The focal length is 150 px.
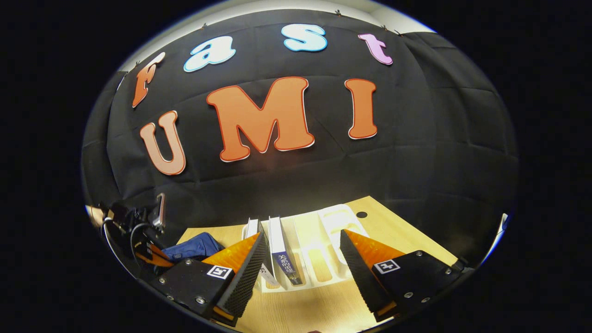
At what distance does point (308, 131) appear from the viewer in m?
0.537

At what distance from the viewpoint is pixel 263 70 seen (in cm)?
40.7

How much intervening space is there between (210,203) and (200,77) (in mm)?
616

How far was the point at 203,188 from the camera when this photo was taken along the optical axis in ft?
1.808

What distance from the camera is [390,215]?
572 mm

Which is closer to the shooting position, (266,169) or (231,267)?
(231,267)

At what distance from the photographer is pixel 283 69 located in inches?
16.58

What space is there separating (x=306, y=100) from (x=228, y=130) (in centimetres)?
30.6

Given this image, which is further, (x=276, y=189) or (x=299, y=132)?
(x=276, y=189)

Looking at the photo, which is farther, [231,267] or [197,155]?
[197,155]

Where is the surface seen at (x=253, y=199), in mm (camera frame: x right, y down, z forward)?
(-190, 143, 616)

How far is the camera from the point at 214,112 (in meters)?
0.427

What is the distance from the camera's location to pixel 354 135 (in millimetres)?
589

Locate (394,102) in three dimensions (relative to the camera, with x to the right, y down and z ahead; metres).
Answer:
(0.507, -0.402, 0.573)

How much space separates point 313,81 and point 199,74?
44.4 centimetres

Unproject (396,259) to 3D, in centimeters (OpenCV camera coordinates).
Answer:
(6.6, 6.7, 6.4)

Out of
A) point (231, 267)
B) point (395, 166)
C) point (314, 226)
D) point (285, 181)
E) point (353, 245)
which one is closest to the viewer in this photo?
point (231, 267)

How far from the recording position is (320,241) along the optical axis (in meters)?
0.474

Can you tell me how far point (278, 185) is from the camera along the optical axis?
23.83 inches

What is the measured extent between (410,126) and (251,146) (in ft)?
2.789

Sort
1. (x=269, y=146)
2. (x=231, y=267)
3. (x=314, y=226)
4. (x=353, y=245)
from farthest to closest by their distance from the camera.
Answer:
(x=269, y=146), (x=314, y=226), (x=353, y=245), (x=231, y=267)

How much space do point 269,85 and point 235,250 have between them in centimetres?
53.4

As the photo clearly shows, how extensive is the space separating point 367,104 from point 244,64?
0.538 m
